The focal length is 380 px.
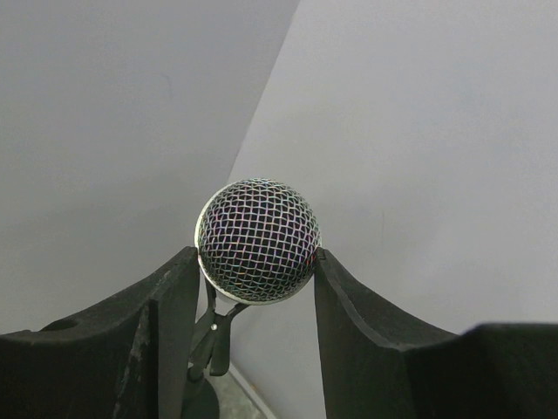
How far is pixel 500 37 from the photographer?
25.6 cm

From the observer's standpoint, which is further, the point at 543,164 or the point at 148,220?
the point at 148,220

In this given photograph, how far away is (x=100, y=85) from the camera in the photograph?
0.843ft

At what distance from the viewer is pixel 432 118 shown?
0.300 metres

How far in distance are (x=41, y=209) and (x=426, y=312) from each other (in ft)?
1.147

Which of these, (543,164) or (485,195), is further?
(485,195)

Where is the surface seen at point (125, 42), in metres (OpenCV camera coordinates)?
(-0.102, -0.111, 0.247)

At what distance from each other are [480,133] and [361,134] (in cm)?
9.8

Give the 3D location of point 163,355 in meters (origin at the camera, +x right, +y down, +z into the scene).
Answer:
(-0.029, 0.036, 0.094)

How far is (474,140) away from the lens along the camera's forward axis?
28.6 centimetres

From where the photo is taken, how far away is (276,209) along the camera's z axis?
0.486 ft

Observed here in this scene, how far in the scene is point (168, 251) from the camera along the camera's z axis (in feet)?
1.659

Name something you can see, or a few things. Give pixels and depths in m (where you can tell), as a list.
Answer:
- stand clip (214, 335)
- microphone (257, 234): 0.142 m

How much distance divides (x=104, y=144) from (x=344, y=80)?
0.211 metres

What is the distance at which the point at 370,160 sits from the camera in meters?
0.345

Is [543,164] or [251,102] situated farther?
[251,102]

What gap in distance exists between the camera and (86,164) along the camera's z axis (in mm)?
299

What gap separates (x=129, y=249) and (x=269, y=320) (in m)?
0.209
